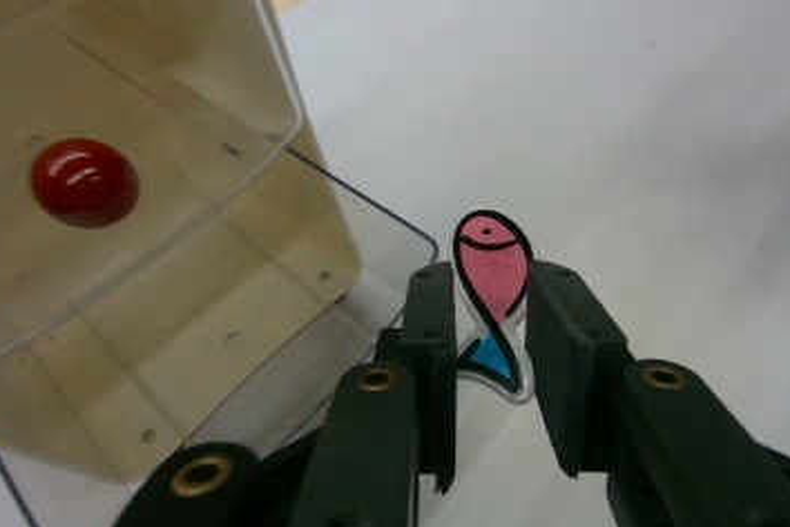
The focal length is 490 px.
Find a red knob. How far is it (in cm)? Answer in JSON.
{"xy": [83, 181], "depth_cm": 9.0}
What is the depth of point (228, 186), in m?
0.137
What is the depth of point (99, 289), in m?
0.121
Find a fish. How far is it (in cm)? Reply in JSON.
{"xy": [492, 293], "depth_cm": 9.5}
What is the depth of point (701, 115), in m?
0.293
